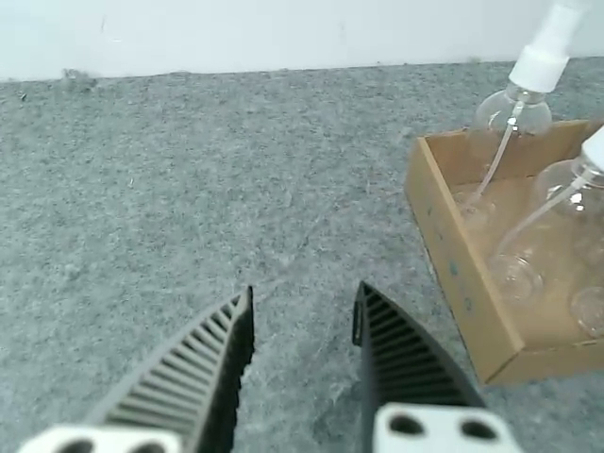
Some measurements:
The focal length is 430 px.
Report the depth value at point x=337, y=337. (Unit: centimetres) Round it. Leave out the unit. 26
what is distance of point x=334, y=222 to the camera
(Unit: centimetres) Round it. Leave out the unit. 32
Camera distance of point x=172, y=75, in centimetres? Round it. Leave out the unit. 44
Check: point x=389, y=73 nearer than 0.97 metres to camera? Yes
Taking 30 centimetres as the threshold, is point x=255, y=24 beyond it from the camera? Yes
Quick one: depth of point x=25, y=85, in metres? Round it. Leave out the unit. 0.43
